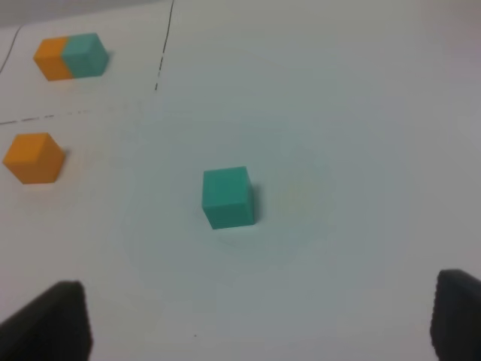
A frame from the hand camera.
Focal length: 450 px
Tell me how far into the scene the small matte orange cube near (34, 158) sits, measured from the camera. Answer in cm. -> Approximately 48.7 cm.
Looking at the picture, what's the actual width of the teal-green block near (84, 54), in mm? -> Approximately 61 mm.
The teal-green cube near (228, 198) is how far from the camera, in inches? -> Approximately 16.0 in.
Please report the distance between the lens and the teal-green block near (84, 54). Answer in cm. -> Approximately 60.1 cm.
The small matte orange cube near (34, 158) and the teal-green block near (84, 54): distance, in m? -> Approximately 0.183 m.
